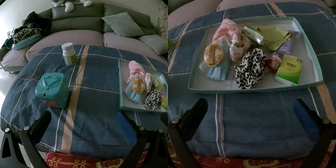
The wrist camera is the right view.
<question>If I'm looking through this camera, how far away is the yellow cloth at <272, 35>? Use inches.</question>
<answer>10.5 inches</answer>
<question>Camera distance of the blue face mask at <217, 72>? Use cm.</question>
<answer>22.3 centimetres</answer>
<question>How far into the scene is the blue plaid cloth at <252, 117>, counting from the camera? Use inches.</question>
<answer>7.0 inches</answer>
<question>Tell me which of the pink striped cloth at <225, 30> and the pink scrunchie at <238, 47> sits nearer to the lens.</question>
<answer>The pink scrunchie</answer>
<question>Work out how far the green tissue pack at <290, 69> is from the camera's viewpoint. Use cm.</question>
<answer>19.8 centimetres</answer>
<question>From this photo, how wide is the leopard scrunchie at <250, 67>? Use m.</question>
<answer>0.077 metres</answer>
